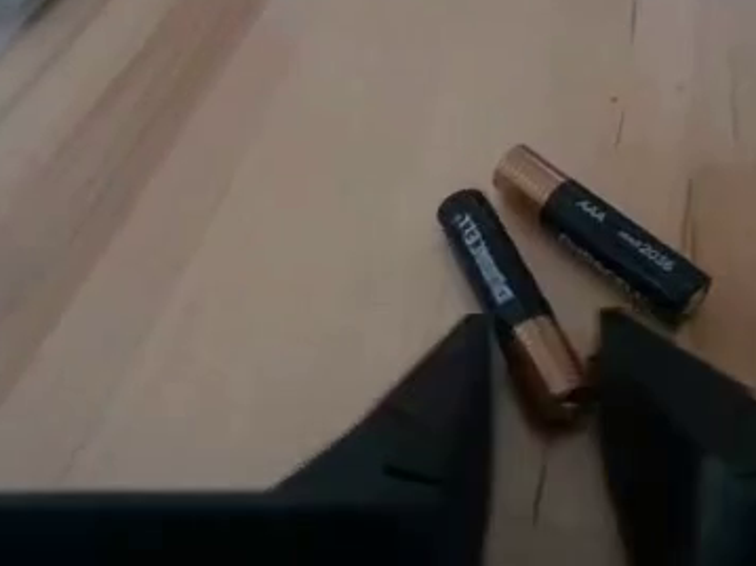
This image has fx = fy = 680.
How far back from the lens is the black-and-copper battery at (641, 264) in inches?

4 inches.

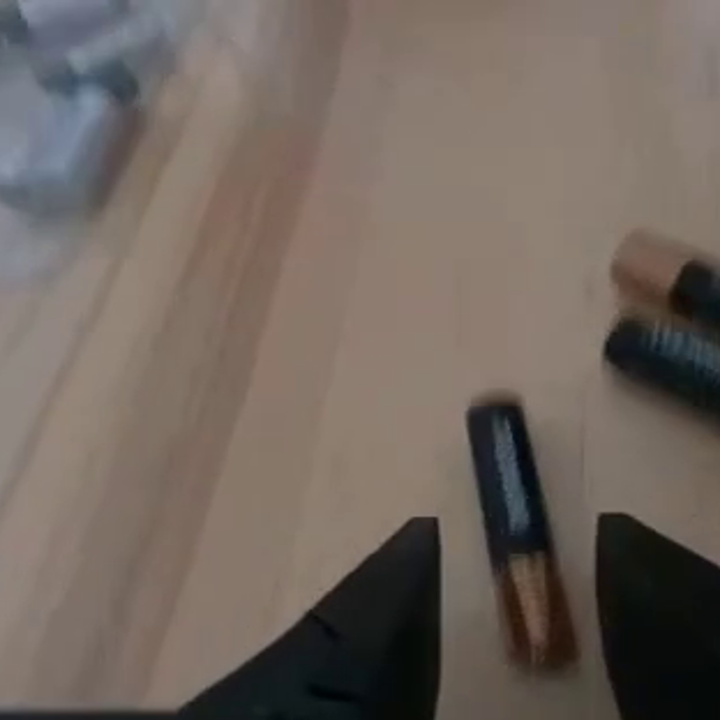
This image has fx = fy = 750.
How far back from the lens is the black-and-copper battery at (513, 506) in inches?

5 inches.

